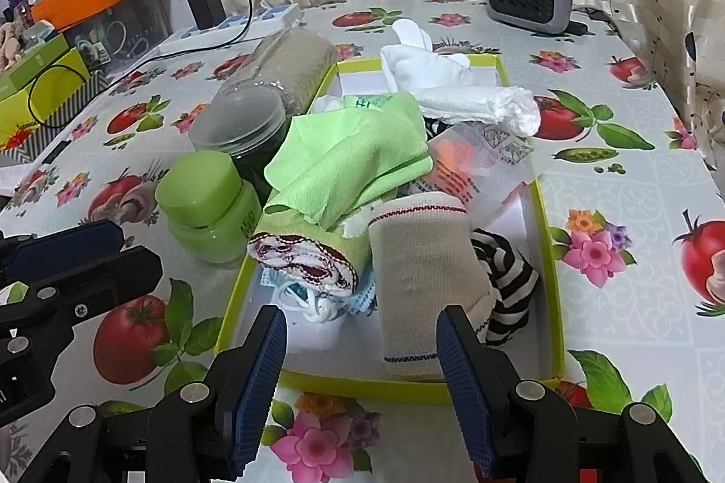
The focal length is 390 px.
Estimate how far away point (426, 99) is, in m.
0.240
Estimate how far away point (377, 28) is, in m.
0.485
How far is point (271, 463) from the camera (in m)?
0.154
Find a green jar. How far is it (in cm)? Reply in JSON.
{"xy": [212, 210], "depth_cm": 20.7}
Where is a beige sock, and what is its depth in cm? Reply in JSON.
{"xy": [429, 268], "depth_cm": 14.7}
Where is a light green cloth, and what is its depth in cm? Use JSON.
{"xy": [344, 158], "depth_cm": 16.3}
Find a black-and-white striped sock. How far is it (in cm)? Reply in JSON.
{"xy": [514, 279], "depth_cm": 17.0}
